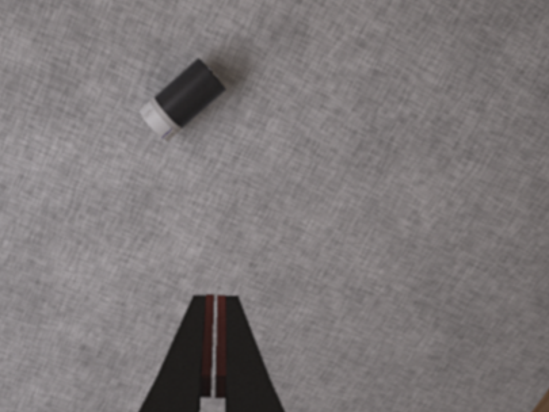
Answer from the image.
**Depth check: is the battery located at [182, 99] in front of the point at [118, 309] from the camera's point of view? Return JSON.**
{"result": true}

**Roughly how much farther back than the point at [75, 14] is the point at [473, 86] in millimeters? No need to be exact. Return JSON.**
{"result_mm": 82}

**Calculate the distance from the battery located at [182, 99] to the point at [148, 95]. Report lengths in millimeters. No need to be exact. Return JSON.**
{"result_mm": 42}

**How far into the scene is the point at [148, 95], counting from the camera in millimeters? No need to be exact. Return JSON.**
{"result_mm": 422}

